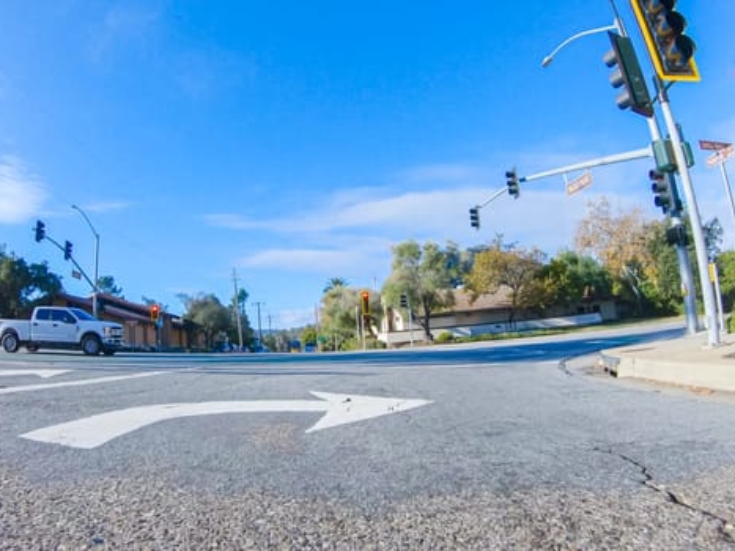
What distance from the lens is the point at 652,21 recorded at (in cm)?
768

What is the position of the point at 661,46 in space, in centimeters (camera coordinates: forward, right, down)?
(782, 470, -368)

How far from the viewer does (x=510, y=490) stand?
2542 mm

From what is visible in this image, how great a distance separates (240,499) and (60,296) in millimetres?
52931

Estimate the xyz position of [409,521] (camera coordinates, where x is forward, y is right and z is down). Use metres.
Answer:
(2.12, 0.19, 1.11)

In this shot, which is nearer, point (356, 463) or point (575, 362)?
point (356, 463)

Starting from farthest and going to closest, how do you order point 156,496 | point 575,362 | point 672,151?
point 575,362
point 672,151
point 156,496

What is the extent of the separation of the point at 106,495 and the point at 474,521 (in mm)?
1842

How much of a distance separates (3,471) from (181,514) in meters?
1.40

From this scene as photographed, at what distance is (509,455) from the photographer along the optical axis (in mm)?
3254

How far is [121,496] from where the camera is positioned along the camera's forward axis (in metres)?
2.34

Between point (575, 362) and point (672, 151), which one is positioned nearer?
point (672, 151)

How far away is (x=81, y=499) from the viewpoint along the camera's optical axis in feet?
7.46

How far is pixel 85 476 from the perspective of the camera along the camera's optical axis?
2.64 meters

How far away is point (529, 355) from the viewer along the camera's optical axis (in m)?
16.5

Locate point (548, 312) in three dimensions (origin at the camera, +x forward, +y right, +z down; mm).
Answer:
(60628, 22685, 4670)

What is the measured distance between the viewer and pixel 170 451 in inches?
128

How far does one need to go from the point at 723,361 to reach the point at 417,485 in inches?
261

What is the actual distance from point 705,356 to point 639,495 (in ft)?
23.3

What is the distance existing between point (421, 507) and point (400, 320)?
183 feet

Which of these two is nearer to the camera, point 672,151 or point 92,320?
point 672,151

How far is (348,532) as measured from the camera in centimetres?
201

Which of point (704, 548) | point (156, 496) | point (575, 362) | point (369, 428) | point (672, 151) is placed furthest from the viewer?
point (575, 362)
